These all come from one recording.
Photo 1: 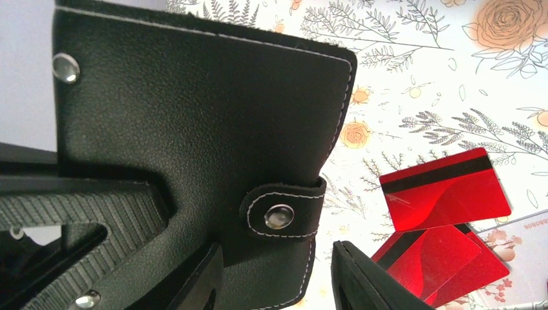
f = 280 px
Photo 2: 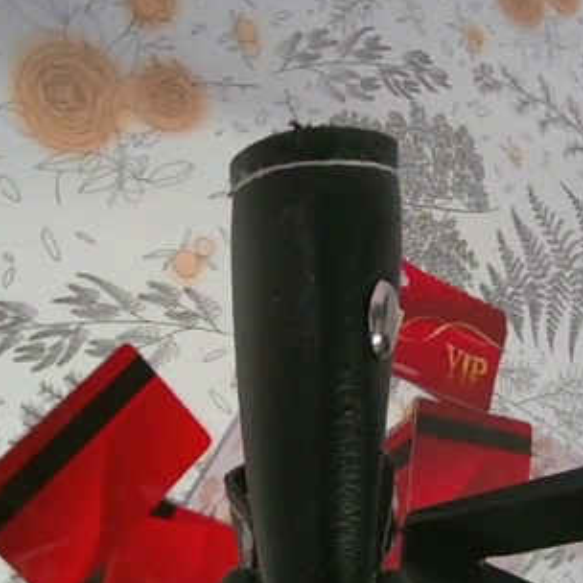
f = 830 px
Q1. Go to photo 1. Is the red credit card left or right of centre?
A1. right

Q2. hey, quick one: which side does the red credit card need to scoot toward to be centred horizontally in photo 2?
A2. right

